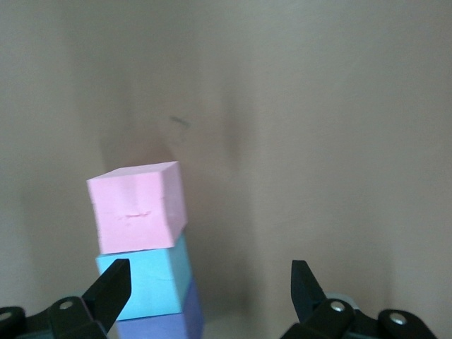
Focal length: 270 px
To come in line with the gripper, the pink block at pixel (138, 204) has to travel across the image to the right.
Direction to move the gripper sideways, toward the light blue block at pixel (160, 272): left.
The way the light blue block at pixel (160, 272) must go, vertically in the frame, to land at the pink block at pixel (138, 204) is up.
